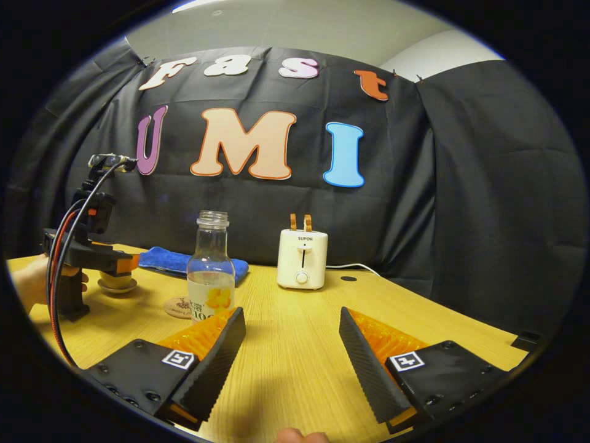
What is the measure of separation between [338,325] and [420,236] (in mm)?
630

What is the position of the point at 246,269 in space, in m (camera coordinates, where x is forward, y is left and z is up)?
(0.595, 0.156, -0.173)

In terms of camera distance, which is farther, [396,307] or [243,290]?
[243,290]

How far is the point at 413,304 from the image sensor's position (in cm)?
37.5

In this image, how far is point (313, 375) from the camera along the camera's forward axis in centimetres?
15.9

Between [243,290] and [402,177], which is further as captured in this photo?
[402,177]

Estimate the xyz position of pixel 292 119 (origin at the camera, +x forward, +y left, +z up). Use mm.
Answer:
(670, 12, 450)

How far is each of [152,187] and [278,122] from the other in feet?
1.857

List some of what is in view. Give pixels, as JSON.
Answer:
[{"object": "water bottle", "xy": [210, 271]}]

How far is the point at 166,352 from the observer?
5.9 cm

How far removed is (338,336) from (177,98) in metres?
1.064

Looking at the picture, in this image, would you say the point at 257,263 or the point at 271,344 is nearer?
the point at 271,344

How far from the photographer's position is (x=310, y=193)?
69.3cm

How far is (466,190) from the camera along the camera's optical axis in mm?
561

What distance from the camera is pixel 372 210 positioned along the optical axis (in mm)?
706

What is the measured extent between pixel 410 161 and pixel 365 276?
58.1 centimetres

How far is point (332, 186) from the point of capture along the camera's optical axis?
697 mm

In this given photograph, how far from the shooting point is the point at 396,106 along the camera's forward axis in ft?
2.473
